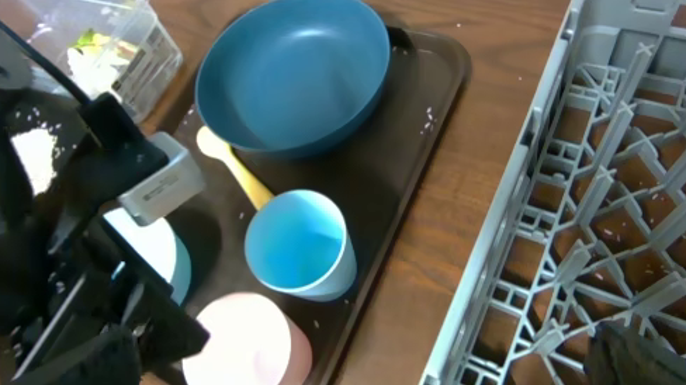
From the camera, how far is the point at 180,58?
0.56 m

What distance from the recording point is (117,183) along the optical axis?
22.8 cm

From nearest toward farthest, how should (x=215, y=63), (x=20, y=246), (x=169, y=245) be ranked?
(x=20, y=246) < (x=169, y=245) < (x=215, y=63)

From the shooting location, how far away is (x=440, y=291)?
0.37 meters

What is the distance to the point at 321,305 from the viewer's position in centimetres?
38.9

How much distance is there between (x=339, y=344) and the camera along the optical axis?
0.36m

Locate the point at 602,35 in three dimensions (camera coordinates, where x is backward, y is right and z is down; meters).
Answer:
(-0.376, 0.218, -0.131)

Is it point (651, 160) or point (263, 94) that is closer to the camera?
point (651, 160)

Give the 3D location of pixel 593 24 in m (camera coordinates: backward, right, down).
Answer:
(-0.370, 0.207, -0.139)

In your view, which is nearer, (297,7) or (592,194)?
(592,194)

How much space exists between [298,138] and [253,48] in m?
0.13

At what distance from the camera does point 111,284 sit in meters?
0.22

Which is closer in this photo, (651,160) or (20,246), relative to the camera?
(20,246)

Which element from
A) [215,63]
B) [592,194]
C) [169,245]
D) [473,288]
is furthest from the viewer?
[215,63]

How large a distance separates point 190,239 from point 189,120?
14.8 cm

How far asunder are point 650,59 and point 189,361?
423 millimetres

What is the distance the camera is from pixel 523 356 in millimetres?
324

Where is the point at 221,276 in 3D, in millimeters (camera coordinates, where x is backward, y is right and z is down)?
(-426, -113, 78)

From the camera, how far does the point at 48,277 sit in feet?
0.71

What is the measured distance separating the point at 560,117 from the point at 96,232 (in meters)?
0.37

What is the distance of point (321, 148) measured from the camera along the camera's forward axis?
426 millimetres

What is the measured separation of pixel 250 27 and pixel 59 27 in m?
0.34

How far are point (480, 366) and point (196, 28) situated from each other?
518 millimetres
